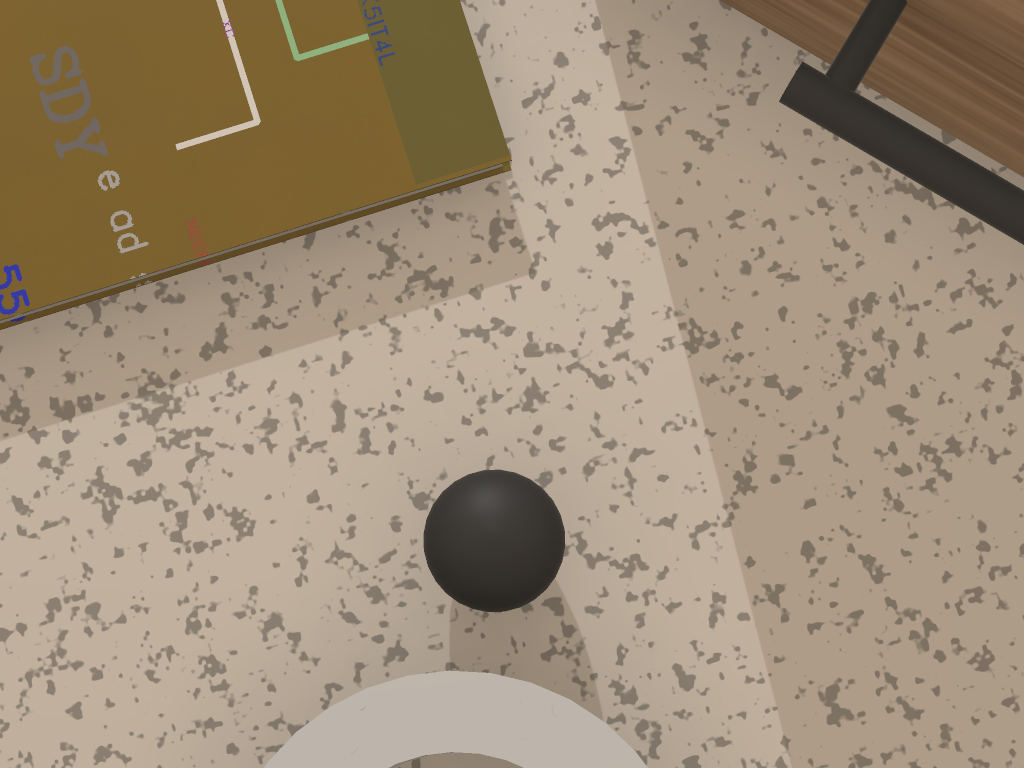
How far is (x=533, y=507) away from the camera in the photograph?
2.319ft

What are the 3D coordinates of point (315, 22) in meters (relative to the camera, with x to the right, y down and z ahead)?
(-0.051, -0.094, 0.741)

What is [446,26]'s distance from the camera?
741 mm

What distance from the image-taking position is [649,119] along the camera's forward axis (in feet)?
2.465

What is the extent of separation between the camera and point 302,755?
68.2 centimetres

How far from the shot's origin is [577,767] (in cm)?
68.2

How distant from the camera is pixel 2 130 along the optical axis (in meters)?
0.737

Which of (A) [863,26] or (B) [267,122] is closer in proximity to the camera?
(A) [863,26]

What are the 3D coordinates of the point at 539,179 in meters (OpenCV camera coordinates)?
(0.007, -0.054, 0.749)

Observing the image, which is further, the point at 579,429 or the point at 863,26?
the point at 579,429

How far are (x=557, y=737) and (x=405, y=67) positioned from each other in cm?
18.0

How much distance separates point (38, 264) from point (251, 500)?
8.2 centimetres

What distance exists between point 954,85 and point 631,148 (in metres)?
0.092

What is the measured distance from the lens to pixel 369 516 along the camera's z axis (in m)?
0.738

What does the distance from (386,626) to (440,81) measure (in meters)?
0.141

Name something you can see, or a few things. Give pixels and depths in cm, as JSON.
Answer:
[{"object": "ball", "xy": [494, 540], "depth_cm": 70.1}]

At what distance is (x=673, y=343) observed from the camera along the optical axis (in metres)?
0.744
